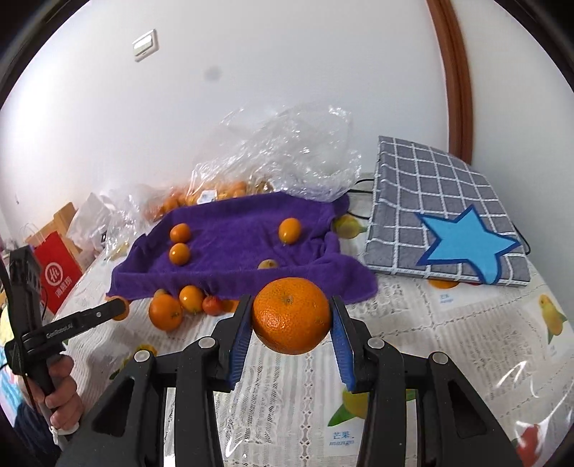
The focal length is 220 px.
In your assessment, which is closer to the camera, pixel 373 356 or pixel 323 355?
pixel 373 356

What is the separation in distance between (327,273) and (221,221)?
0.886 feet

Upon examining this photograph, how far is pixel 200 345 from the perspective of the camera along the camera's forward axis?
0.072 meters

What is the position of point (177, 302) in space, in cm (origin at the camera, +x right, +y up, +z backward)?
(-13.1, -6.5, -22.4)

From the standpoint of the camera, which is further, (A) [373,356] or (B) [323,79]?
(B) [323,79]

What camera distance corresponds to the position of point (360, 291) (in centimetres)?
21.8

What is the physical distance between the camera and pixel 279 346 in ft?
0.311

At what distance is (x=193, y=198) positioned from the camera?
50.1 centimetres

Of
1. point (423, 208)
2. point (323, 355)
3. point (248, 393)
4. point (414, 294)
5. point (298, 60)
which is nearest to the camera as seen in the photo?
point (248, 393)

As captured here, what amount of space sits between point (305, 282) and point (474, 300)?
20.9 centimetres

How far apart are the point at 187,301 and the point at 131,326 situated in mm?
108

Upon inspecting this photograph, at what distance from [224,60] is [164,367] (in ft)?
1.993

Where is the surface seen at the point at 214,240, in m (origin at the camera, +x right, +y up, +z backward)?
(-0.129, 0.008, -0.358)

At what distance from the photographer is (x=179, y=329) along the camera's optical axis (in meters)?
0.222

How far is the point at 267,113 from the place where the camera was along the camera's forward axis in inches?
18.44

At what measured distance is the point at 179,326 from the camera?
0.226 m

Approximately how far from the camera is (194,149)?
1.733 feet

